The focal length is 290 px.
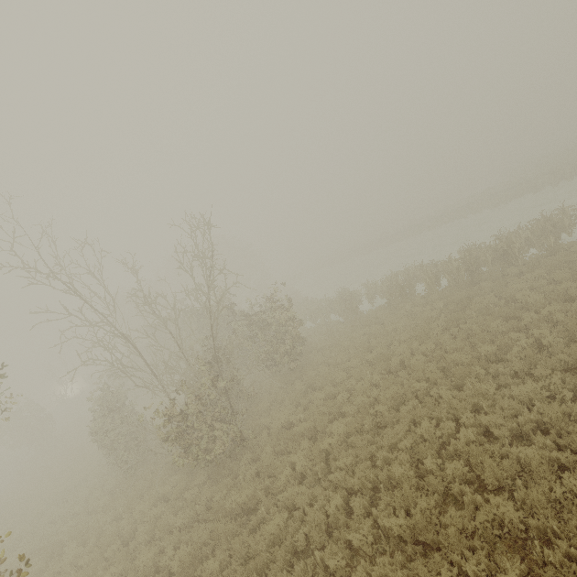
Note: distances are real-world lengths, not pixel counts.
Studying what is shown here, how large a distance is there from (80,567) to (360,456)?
35.3ft

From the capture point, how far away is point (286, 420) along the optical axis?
12.5m

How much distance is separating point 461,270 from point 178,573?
1828 centimetres

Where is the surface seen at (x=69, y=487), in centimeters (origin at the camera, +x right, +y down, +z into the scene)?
(-1272, 1157, 1703)

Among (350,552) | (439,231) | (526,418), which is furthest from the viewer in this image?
(439,231)

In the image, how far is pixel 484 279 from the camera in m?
16.3

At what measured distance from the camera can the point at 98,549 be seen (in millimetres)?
10303

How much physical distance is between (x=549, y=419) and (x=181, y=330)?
23.0 m

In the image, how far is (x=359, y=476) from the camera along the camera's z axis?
775cm

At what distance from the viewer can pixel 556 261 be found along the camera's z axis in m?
13.5

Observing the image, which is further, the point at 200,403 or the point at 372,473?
the point at 200,403

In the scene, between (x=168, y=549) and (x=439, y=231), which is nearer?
(x=168, y=549)

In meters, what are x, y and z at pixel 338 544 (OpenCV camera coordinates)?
(1.12, 5.74, 6.58)

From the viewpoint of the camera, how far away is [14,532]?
15.1 metres

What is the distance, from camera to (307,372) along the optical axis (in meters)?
15.6

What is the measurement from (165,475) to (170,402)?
17.1 feet

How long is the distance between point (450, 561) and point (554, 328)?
865cm

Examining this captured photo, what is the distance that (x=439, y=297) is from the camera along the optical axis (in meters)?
16.4

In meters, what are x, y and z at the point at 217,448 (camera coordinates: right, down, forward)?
(-2.56, 5.79, 10.61)

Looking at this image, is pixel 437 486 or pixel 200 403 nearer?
pixel 437 486

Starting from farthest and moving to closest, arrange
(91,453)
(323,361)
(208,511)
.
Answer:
1. (91,453)
2. (323,361)
3. (208,511)
